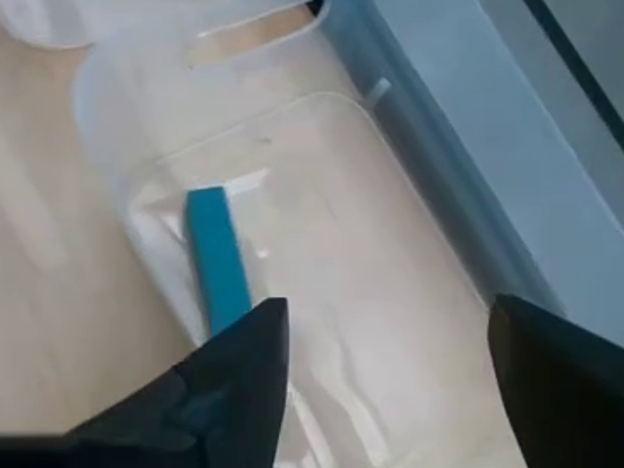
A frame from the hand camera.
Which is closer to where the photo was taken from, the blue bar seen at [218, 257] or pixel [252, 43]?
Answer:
The blue bar seen at [218, 257]
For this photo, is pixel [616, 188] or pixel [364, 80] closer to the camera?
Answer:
Pixel [364, 80]
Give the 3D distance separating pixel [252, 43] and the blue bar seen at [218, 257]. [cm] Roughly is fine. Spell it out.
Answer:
Eleven centimetres
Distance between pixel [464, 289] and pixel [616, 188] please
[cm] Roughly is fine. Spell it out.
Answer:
One hundred forty-nine centimetres
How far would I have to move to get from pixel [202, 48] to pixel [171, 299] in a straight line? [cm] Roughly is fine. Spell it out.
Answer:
Eleven centimetres
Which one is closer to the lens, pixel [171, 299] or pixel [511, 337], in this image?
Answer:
Pixel [511, 337]
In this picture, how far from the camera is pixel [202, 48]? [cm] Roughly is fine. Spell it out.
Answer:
Twenty-five centimetres
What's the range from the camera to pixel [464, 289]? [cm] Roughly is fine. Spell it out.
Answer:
Twenty-five centimetres
